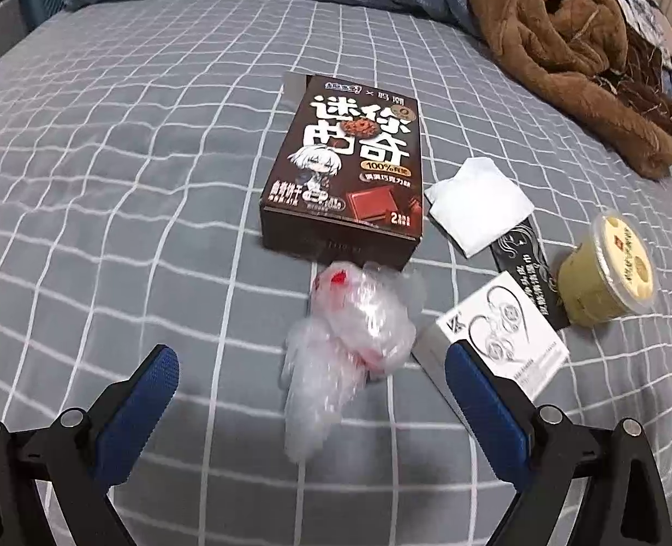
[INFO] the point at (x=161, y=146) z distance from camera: 24.2 centimetres
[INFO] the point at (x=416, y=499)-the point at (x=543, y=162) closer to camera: The point at (x=416, y=499)
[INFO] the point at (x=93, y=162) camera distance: 22.0 centimetres
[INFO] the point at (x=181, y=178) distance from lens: 22.8 centimetres
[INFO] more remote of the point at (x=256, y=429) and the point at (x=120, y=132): The point at (x=120, y=132)
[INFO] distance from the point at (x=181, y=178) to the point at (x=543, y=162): 38.7 centimetres
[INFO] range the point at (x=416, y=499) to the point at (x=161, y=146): 31.3 centimetres
